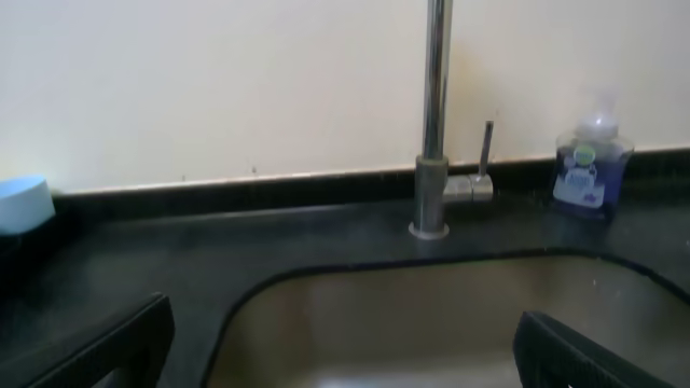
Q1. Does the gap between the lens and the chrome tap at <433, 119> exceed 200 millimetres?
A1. Yes

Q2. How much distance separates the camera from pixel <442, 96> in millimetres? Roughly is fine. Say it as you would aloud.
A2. Three hundred sixty-five millimetres

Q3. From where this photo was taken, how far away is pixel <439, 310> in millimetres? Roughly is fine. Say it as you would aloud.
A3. Four hundred seven millimetres

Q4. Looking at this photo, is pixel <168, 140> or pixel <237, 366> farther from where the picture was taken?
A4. Pixel <168, 140>

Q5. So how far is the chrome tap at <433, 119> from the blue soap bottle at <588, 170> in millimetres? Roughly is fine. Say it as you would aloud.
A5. Two hundred ten millimetres

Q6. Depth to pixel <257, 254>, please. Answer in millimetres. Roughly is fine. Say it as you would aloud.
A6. Four hundred six millimetres

